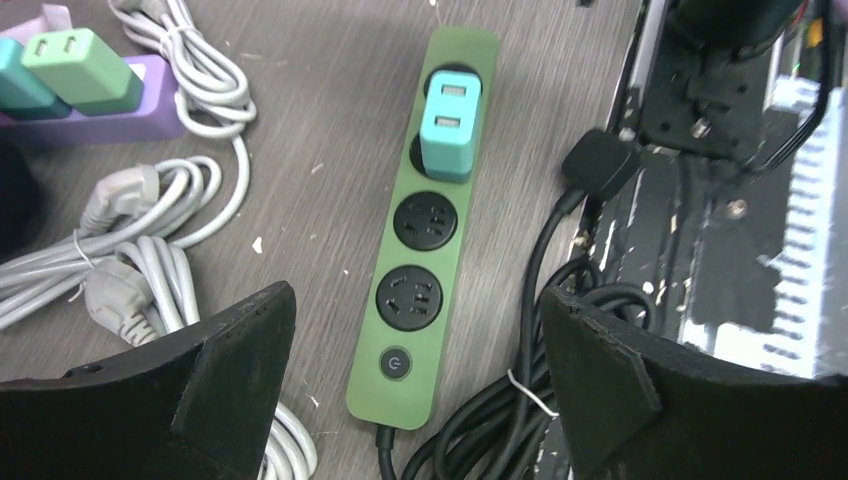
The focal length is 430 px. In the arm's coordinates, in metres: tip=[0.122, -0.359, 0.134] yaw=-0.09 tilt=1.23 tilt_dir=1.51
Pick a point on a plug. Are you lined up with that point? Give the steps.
Plug: at (446, 131)
Going straight down, the gripper lands at: (434, 332)
Offset right in the picture ≈ 0.010 m
Offset up in the picture ≈ 0.087 m
Picture right, in the arm's axes = (cos(yaw), sin(yaw)) = (cos(-0.09), sin(-0.09)) = (0.996, -0.090)
Picture up, in the arm's axes = (-sin(yaw), cos(yaw)) = (0.090, 0.996)
Move = offset right · picture right + offset up · picture up = 0.010 · (0.996, -0.090) + 0.087 · (0.090, 0.996) = (0.018, 0.086) m
New position = tip + move = (0.122, -0.359) + (0.018, 0.086) = (0.140, -0.273) m
Distance to move = √(0.018² + 0.086²) = 0.088 m
Lined up (within 0.02 m)? 0.088 ≥ 0.02, so no
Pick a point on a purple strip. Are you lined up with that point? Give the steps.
Purple strip: at (151, 124)
Going straight down, the gripper lands at: (434, 332)
Offset right in the picture ≈ -0.194 m
Offset up in the picture ≈ 0.144 m
Picture right, in the arm's axes = (cos(yaw), sin(yaw)) = (cos(-0.09), sin(-0.09)) = (0.996, -0.090)
Picture up, in the arm's axes = (-sin(yaw), cos(yaw)) = (0.090, 0.996)
Move = offset right · picture right + offset up · picture up = -0.194 · (0.996, -0.090) + 0.144 · (0.090, 0.996) = (-0.180, 0.161) m
New position = tip + move = (0.122, -0.359) + (-0.180, 0.161) = (-0.058, -0.198) m
Distance to move = √((-0.180)² + 0.161²) = 0.241 m
Lined up (within 0.02 m)? 0.241 ≥ 0.02, so no
